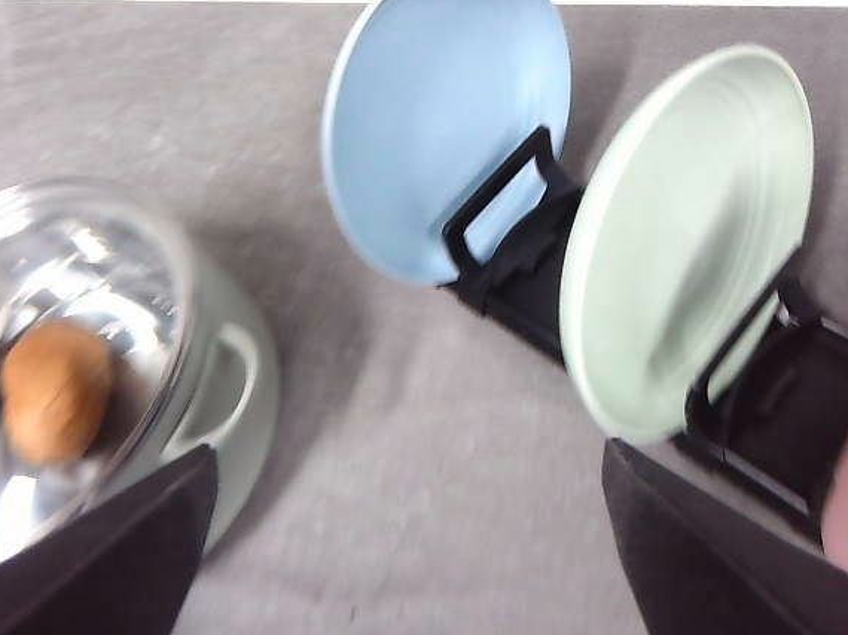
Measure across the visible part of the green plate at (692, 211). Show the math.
Physical span ≈ 18.7 cm
Opposite edges: (580, 391), (786, 64)
Span in pixels = sqrt((786 - 580)^2 + (391 - 64)^2) = 386 px
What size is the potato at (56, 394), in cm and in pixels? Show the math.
Physical span ≈ 8.7 cm
Opposite edges: (56, 321), (56, 461)
Span in pixels = 461 - 321 = 140 px
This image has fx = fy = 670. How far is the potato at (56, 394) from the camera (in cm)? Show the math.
Distance from the camera = focal length * physical span / span in pixels = 670 * 8.7 / 140 = 41.6 cm
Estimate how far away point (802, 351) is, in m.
0.398
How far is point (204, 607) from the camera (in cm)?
41.4
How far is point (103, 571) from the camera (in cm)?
8.5
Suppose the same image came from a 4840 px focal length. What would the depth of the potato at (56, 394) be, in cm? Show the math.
Distance from the camera = focal length * physical span / span in pixels = 4840 * 8.7 / 140 = 300.8 cm
